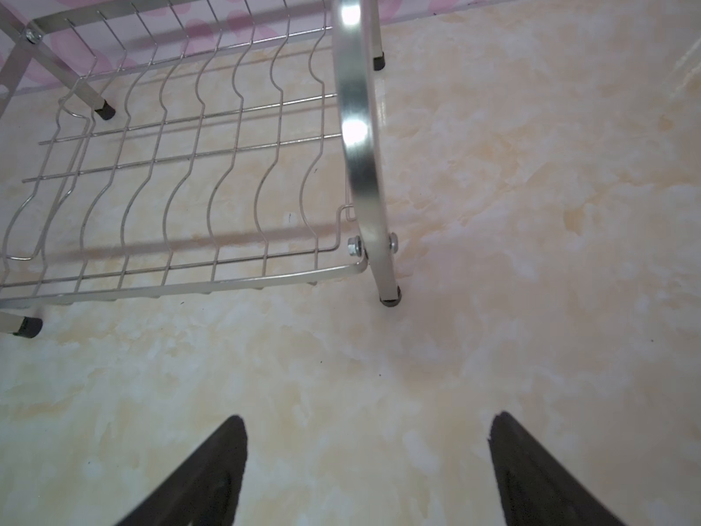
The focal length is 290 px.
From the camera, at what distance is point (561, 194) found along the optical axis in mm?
218

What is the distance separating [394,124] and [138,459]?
12.44 inches

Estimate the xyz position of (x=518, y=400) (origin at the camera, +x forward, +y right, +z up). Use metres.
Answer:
(0.178, 0.106, -0.080)

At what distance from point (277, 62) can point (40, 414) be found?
0.36 metres

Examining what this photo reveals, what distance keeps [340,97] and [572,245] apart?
0.654 ft

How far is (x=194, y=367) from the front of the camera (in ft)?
0.74

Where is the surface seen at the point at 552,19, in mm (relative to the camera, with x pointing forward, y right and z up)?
(280, 199, 224)

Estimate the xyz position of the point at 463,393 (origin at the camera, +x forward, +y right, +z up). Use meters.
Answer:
(0.185, 0.073, -0.079)

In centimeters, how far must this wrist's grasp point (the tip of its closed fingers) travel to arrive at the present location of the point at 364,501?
11.7

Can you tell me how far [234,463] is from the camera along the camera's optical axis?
0.09m

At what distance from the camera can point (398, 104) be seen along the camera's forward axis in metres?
0.28

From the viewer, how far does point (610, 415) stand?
16.6 centimetres

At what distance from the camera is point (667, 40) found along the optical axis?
0.813 feet

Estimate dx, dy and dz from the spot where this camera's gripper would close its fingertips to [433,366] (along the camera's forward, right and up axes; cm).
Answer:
(10.0, 5.3, -1.4)

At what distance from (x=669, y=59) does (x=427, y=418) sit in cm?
34.8

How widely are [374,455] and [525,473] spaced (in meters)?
0.13

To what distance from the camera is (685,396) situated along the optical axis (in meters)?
0.16

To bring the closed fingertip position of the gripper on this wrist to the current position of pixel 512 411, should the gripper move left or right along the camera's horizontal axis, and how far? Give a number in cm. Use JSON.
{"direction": "right", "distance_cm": 9.7}

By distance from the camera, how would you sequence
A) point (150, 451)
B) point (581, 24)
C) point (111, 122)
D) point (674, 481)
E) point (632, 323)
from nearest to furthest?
point (674, 481)
point (632, 323)
point (150, 451)
point (581, 24)
point (111, 122)

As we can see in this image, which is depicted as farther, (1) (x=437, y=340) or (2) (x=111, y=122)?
(2) (x=111, y=122)

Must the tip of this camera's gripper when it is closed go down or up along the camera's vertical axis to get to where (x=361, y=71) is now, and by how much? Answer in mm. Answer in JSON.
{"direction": "up", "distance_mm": 108}

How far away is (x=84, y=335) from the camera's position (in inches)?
10.03

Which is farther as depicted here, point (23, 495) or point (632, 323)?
point (23, 495)

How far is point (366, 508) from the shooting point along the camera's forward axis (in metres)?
0.17

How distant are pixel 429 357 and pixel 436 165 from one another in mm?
148

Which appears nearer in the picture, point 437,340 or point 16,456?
point 437,340

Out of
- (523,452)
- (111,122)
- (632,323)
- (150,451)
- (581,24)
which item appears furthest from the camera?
(111,122)
